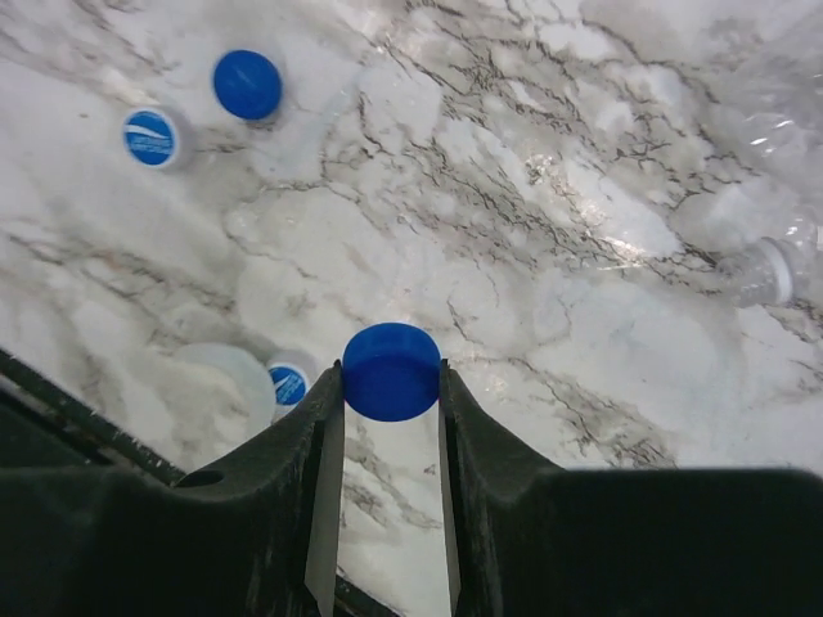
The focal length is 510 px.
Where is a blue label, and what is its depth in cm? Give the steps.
Pixel: (147, 131)
Edges: (132, 154), (166, 120)
Apparent span = √((166 - 132)² + (154 - 120)²) = 48 px
Physical span ≈ 2.4 cm
Depth = focal length · physical span / apparent span = 510 · 2.4 / 48 = 25.5 cm
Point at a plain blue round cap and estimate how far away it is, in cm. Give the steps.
Pixel: (390, 359)
Edges: (342, 372), (439, 372)
Apparent span = 439 - 342 = 97 px
Physical span ≈ 2.7 cm
Depth = focal length · physical span / apparent span = 510 · 2.7 / 97 = 14.2 cm
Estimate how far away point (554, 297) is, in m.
0.273
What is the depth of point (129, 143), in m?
0.238
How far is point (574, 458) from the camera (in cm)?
30.7
